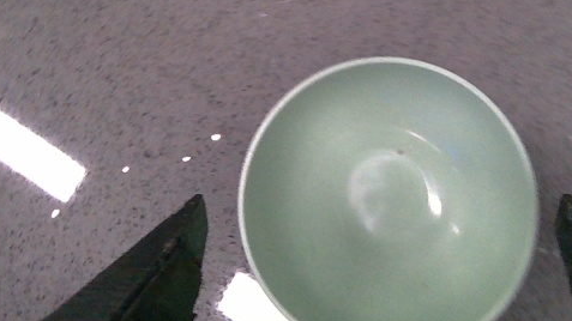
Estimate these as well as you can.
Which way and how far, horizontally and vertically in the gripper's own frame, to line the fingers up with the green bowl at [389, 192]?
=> right 0.8 inches / down 3.9 inches
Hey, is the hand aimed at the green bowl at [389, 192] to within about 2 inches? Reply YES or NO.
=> NO
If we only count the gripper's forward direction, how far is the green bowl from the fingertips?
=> 4.7 inches
